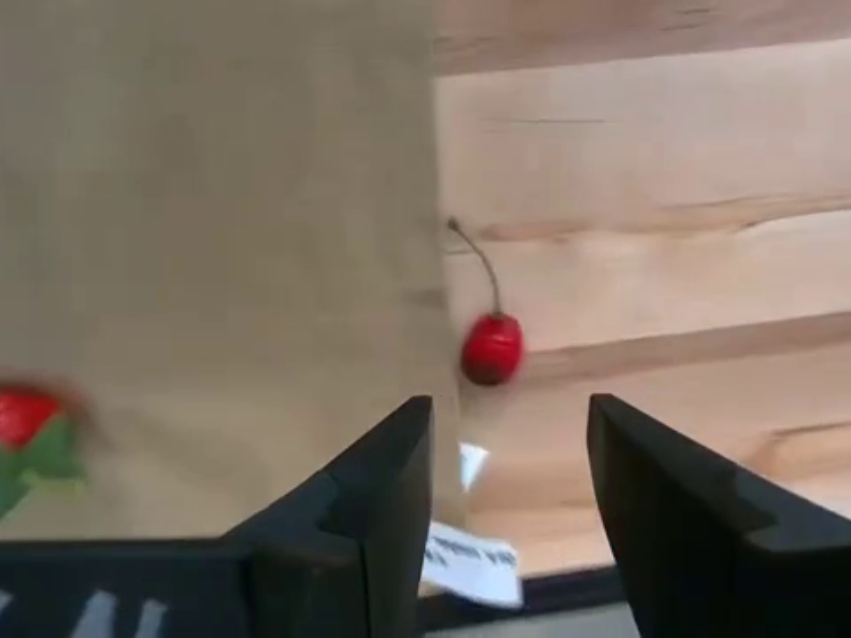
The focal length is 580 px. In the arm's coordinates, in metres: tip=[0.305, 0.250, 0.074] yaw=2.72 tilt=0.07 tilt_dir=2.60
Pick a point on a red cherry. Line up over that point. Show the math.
Red cherry: pixel (491, 348)
Going straight down, the gripper lands at: (482, 286)
Gap right in the picture ≈ 0.002 m
Gap up in the picture ≈ -0.014 m
Picture right, in the arm's axes = (cos(yaw), sin(yaw)) = (cos(2.72), sin(2.72)) = (-0.912, 0.409)
Picture up, in the arm's axes = (-sin(yaw), cos(yaw)) = (-0.409, -0.912)
Move = gap right × picture right + gap up × picture up = 0.002 × (-0.912, 0.409) + (-0.014) × (-0.409, -0.912) = (0.004, 0.014) m
New position = tip + move = (0.305, 0.250) + (0.004, 0.014) = (0.309, 0.264) m
Distance to move = √(0.004² + 0.014²) = 0.015 m
Lined up before the move (within 0.02 m)? 0.015 < 0.02, so yes
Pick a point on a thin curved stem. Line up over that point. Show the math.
Thin curved stem: pixel (451, 224)
Going straight down, the gripper lands at: (482, 286)
Gap right in the picture ≈ -0.010 m
Gap up in the picture ≈ 0.021 m
Picture right, in the arm's axes = (cos(yaw), sin(yaw)) = (cos(2.72), sin(2.72)) = (-0.912, 0.409)
Picture up, in the arm's axes = (-sin(yaw), cos(yaw)) = (-0.409, -0.912)
Move = gap right × picture right + gap up × picture up = -0.010 × (-0.912, 0.409) + 0.021 × (-0.409, -0.912) = (0.001, -0.023) m
New position = tip + move = (0.305, 0.250) + (0.001, -0.023) = (0.306, 0.227) m
Distance to move = √(0.001² + (-0.023)²) = 0.023 m
Lined up before the move (within 0.02 m)? 0.023 ≥ 0.02, so no
